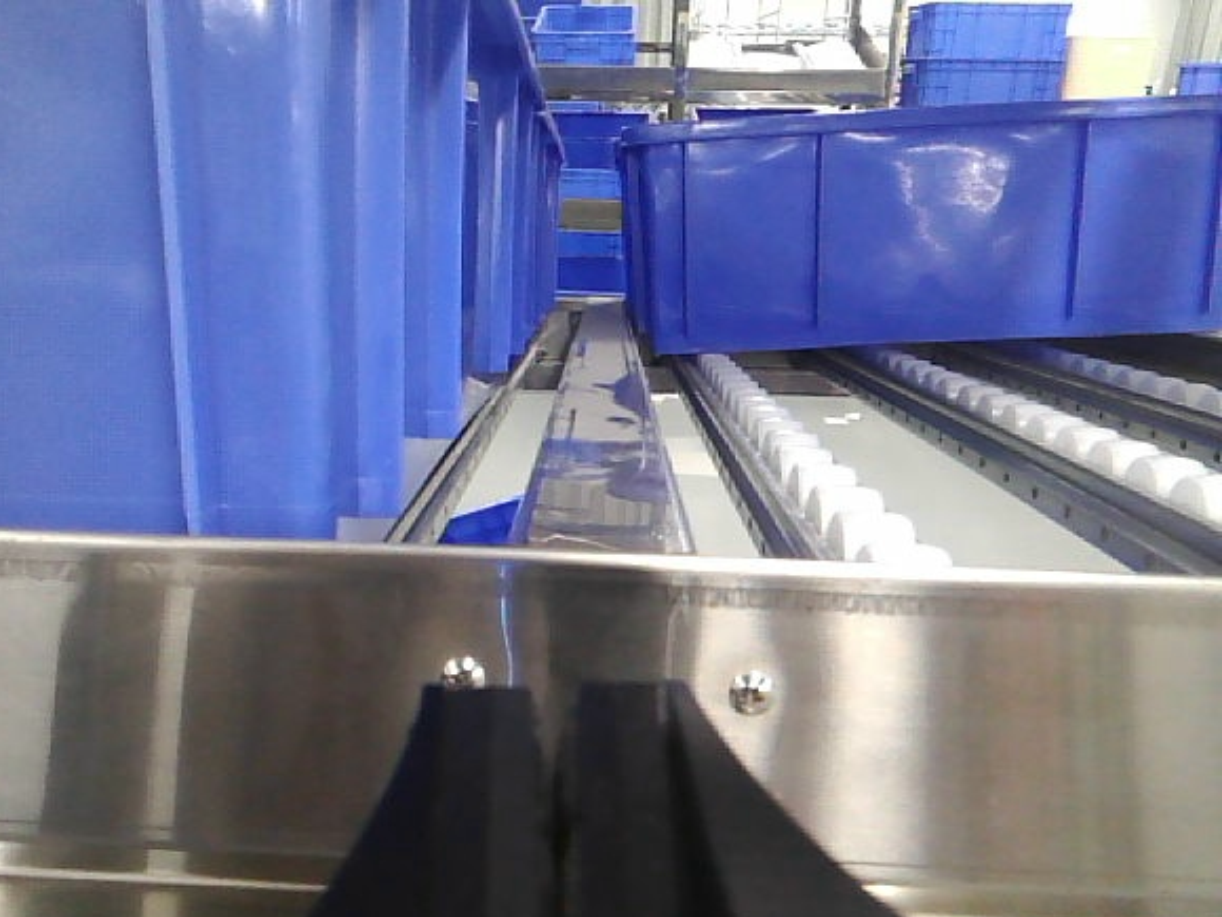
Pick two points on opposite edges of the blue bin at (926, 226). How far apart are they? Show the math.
Real span ~ 16.8 cm
Opposite edges: (921, 110), (931, 340)
Span in pixels = sqrt((931 - 921)**2 + (340 - 110)**2) = 230 px
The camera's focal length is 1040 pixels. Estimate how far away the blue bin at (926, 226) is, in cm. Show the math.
Distance from the camera = focal length * real span / span in pixels = 1040 * 16.8 / 230 = 76.0 cm
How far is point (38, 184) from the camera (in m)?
0.197
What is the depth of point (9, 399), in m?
0.210
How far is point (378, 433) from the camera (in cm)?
23.9
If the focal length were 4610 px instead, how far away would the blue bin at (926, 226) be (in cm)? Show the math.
Distance from the camera = focal length * real span / span in pixels = 4610 * 16.8 / 230 = 336.7 cm
